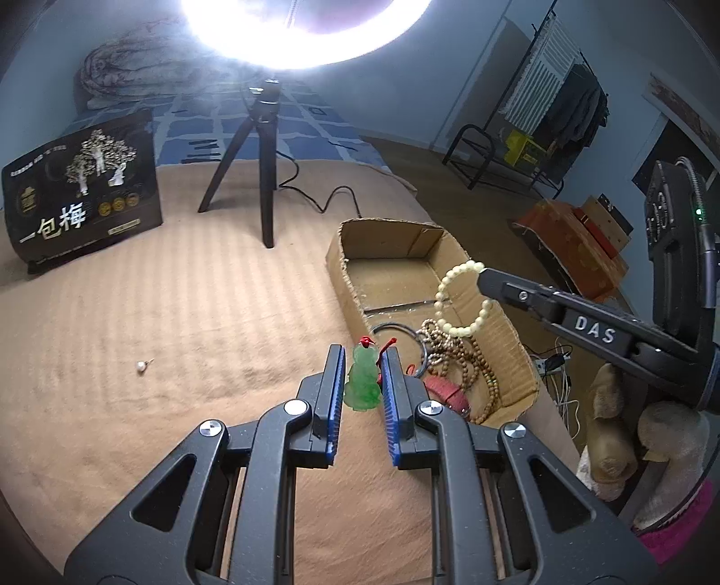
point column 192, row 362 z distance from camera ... 21 cm
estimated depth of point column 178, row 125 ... 50 cm
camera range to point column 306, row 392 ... 8 cm
